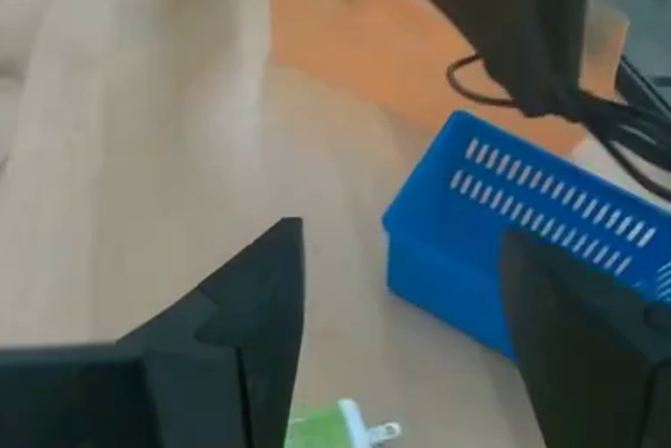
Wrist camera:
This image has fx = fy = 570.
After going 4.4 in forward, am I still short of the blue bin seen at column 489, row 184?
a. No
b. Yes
b
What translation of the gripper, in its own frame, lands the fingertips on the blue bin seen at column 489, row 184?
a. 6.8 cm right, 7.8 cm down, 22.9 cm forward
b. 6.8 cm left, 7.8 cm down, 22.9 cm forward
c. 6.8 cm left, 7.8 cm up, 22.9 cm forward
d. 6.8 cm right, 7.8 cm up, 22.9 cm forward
a
